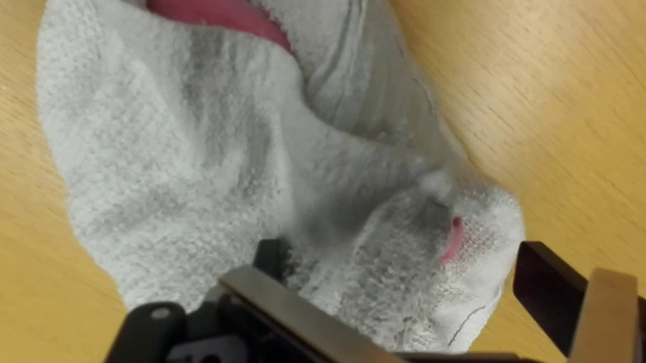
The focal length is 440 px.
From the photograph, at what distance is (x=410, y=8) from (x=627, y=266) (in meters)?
0.218

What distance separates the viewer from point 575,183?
0.262 meters

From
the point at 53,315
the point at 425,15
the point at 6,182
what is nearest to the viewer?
the point at 425,15

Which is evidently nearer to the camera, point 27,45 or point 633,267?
point 27,45

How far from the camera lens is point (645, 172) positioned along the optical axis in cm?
25.8

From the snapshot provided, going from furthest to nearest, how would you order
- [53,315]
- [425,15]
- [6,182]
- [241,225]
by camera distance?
[53,315]
[6,182]
[425,15]
[241,225]

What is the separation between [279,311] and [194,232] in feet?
0.243

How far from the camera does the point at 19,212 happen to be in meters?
0.277

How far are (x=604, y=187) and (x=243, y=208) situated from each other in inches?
8.64

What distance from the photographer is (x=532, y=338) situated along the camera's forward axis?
316mm

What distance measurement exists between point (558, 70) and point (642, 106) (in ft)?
0.173

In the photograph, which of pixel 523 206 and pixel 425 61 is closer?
pixel 425 61

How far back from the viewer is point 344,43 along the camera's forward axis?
18.1 cm

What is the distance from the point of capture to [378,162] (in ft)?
0.532

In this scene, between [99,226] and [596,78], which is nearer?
[99,226]

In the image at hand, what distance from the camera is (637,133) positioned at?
0.813 feet

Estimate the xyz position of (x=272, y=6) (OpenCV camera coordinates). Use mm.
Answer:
(-21, -73, 186)

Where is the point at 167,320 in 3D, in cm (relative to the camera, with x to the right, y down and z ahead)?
(-3.6, 3.3, 10.2)

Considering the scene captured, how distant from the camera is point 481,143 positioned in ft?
0.823

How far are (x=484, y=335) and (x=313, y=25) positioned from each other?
0.250 metres

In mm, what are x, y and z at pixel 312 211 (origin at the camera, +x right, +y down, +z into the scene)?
(-4, 11, 160)

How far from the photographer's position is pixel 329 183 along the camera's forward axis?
161mm

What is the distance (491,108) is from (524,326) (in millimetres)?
166
